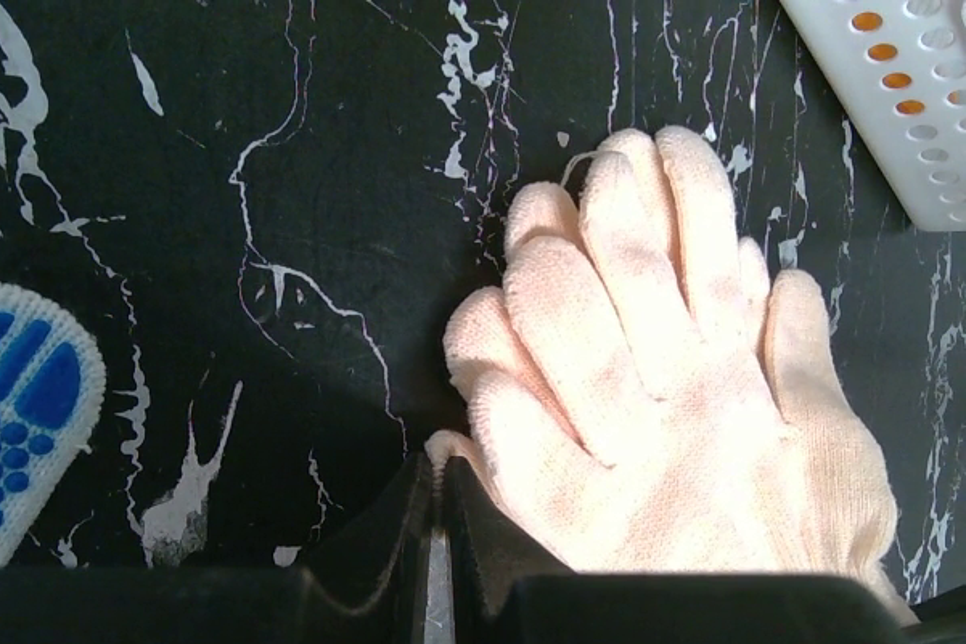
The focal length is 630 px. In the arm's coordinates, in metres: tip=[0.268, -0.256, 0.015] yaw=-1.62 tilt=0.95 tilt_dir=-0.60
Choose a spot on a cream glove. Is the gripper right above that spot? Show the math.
Cream glove: pixel (642, 445)
Where the gripper would land: (423, 465)
Gap right in the picture ≈ 0.061 m
Gap up in the picture ≈ 0.001 m
Picture right, in the arm's axes = (cos(yaw), sin(yaw)) = (cos(-1.62), sin(-1.62)) = (-0.049, -0.999)
Picture up, in the arm's axes = (-sin(yaw), cos(yaw)) = (0.999, -0.049)
Move = gap right * picture right + gap up * picture up = 0.061 * (-0.049, -0.999) + 0.001 * (0.999, -0.049) = (-0.002, -0.061) m
New position = tip + move = (0.268, -0.256) + (-0.002, -0.061) = (0.266, -0.317) m
Distance to move = sqrt((-0.002)^2 + (-0.061)^2) = 0.061 m
Lined up (within 0.02 m)? 0.061 >= 0.02, so no
